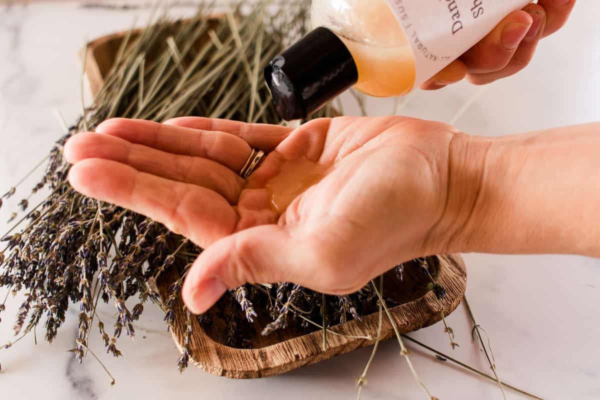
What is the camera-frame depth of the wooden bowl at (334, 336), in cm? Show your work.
Edge pixels: (85, 46), (454, 311)
Actual size across the view ≈ 19.5 cm
Apparent size = sqrt((454 - 85)^2 + (311 - 46)^2) = 454 px
Focal length ≈ 910 px
Distance from the camera = focal length * actual size / apparent size = 910 * 19.5 / 454 = 39.1 cm
